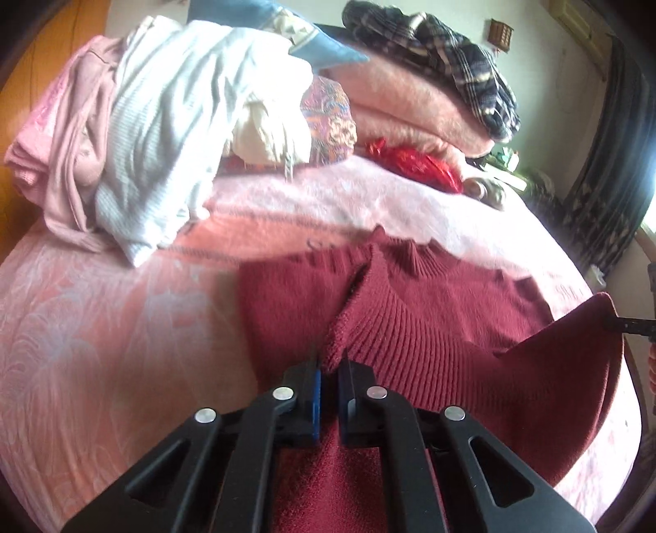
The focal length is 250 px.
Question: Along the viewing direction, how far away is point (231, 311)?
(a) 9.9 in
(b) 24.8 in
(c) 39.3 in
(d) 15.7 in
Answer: a

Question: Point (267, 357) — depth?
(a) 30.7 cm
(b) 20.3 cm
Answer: b

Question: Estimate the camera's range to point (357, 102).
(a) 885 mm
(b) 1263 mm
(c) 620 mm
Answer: c

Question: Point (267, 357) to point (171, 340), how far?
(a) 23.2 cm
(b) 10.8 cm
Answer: b

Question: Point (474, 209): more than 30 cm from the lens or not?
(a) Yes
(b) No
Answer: a

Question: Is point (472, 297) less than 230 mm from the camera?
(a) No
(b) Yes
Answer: a

